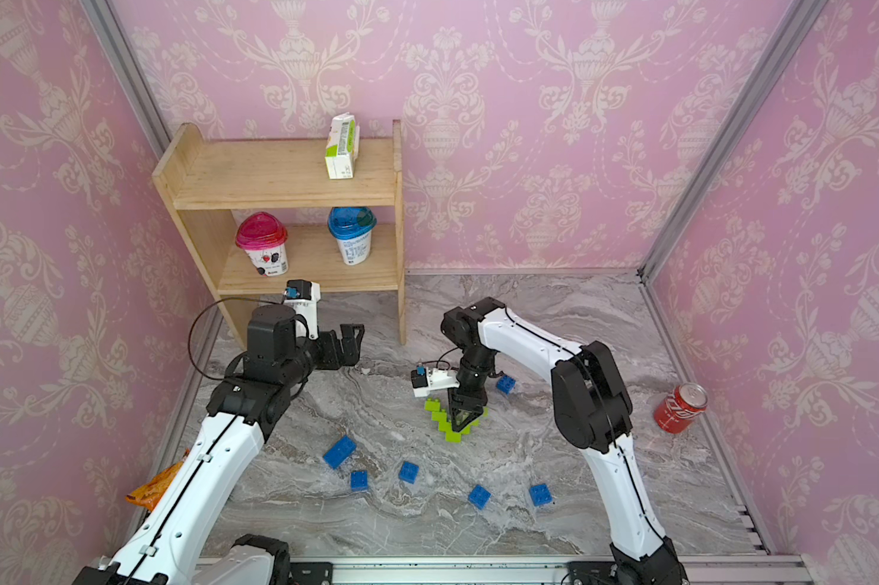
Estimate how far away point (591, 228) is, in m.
1.152
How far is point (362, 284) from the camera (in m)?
0.920
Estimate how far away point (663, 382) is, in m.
1.008
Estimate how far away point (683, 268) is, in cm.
111.9
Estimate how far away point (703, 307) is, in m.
1.043
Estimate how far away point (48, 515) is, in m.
0.678
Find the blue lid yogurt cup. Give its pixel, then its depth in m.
(354, 226), 0.878 m
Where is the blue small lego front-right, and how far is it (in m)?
(541, 495), 0.835 m
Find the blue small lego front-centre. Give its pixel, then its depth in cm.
(479, 495), 83.4 cm
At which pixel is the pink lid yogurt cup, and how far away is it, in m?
(263, 235), 0.847 m
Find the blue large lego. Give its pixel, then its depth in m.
(344, 446), 0.900 m
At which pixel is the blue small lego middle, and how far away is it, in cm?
(409, 472), 86.3 cm
